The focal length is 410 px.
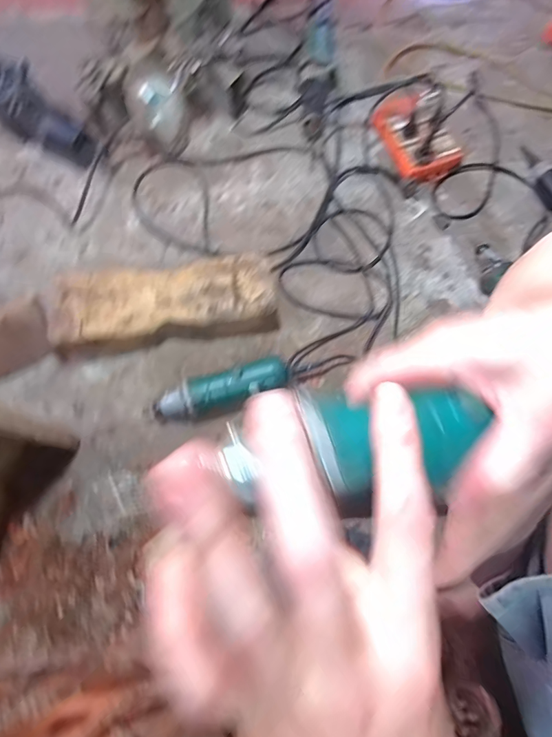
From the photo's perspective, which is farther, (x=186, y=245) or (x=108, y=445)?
(x=186, y=245)

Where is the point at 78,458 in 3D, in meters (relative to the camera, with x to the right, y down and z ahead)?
(-0.283, 0.128, 0.593)

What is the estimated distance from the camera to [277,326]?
670 mm

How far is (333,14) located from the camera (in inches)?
33.40

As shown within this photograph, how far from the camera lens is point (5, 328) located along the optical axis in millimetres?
628

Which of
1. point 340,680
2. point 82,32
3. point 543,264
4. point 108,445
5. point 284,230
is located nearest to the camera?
point 340,680

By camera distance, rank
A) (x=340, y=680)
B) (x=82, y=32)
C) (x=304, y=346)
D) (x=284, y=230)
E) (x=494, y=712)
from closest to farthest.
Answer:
(x=340, y=680) → (x=494, y=712) → (x=304, y=346) → (x=284, y=230) → (x=82, y=32)

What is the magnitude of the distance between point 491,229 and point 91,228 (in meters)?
0.72

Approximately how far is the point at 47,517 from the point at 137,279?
0.36 metres

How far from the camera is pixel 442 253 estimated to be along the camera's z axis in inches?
28.40

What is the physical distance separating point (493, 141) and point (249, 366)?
66.2cm

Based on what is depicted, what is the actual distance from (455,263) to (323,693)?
0.72 meters

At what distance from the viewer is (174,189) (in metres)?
0.77

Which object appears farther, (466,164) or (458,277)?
(466,164)

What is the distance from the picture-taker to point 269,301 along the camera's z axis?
614 millimetres

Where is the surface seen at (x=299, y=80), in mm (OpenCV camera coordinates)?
(44, -548, 789)

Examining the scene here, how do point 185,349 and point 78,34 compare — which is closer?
point 185,349

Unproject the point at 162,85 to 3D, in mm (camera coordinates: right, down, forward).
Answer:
(-202, -506, 741)

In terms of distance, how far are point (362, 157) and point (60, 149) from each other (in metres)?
0.56

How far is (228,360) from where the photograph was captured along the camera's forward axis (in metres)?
0.66

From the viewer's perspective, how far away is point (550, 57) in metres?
0.88

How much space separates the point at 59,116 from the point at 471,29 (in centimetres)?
87.4

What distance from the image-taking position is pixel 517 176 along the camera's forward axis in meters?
0.77
